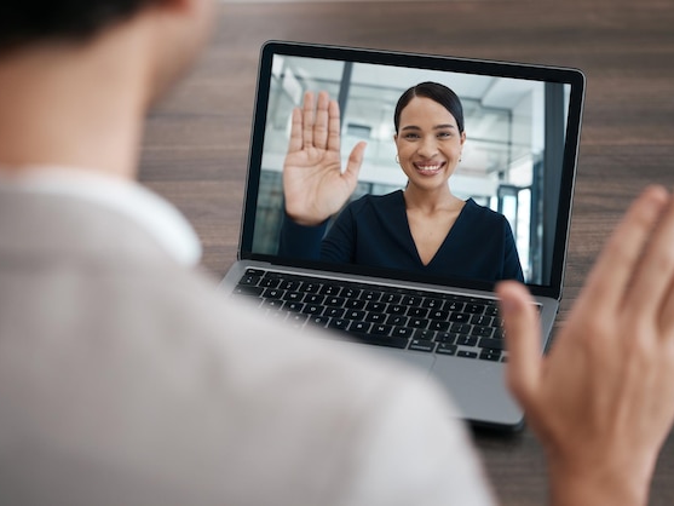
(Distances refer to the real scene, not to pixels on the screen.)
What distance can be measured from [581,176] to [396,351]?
54 centimetres

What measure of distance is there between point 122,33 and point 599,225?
991 mm

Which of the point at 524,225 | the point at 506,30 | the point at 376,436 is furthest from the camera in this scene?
the point at 506,30

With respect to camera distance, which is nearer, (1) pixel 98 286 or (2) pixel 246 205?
(1) pixel 98 286

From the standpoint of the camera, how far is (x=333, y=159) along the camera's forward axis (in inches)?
47.2

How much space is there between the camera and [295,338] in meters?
0.45

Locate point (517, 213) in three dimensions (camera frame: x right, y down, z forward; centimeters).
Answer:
(17, -4, 115)

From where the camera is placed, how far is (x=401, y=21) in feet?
6.79

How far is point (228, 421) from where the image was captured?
1.40 ft

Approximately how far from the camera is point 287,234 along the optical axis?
1216 mm

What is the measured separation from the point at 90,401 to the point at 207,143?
119 centimetres

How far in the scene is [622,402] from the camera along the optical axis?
2.27ft

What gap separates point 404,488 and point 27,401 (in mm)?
138

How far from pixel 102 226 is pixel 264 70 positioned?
0.82 meters

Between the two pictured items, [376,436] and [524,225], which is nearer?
[376,436]

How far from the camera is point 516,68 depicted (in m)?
1.19

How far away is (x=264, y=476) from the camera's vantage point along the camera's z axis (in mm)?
422

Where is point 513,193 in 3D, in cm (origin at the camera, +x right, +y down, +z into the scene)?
(17, -6, 115)

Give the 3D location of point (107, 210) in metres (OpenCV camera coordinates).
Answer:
(-0.09, -0.02, 0.44)

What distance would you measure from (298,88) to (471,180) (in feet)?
0.69

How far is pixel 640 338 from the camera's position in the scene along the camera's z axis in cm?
69

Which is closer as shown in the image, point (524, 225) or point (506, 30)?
point (524, 225)

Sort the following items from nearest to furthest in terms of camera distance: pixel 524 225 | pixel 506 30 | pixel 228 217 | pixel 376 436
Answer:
1. pixel 376 436
2. pixel 524 225
3. pixel 228 217
4. pixel 506 30
